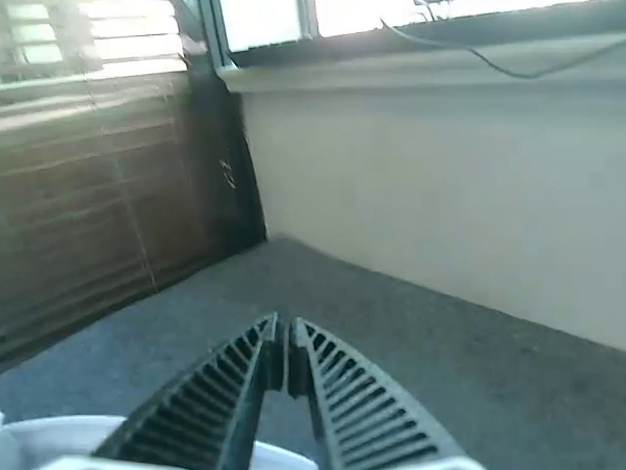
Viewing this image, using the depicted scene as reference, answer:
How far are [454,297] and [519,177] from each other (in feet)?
0.53

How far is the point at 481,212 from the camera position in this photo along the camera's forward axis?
0.48 meters

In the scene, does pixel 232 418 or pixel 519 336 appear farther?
pixel 519 336

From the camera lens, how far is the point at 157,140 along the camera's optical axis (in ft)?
2.19

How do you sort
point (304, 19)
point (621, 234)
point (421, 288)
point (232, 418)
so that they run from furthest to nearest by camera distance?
point (304, 19)
point (421, 288)
point (621, 234)
point (232, 418)

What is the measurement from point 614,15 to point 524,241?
0.671 feet

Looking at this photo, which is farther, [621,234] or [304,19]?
[304,19]

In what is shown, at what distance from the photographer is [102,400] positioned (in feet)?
1.53

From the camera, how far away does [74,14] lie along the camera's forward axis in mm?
582

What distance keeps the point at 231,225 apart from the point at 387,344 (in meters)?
0.39

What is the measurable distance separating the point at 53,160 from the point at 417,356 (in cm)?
49.2

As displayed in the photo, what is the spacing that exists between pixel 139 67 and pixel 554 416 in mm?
624

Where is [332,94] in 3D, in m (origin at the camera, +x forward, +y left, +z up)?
(0.577, -0.024, 0.173)

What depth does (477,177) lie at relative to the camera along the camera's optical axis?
0.47m

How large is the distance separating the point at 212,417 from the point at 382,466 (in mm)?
33

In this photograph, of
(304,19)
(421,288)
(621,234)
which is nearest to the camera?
(621,234)

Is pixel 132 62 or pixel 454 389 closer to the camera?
pixel 454 389

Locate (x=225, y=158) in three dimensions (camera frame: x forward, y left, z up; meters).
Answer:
(0.743, 0.139, 0.121)

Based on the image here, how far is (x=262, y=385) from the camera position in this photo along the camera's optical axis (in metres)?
0.11

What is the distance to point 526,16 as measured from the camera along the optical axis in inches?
14.34

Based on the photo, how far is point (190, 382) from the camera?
0.10 m

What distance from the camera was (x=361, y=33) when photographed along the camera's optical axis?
475 millimetres

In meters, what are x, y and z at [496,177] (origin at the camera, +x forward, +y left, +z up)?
(0.453, -0.177, 0.056)
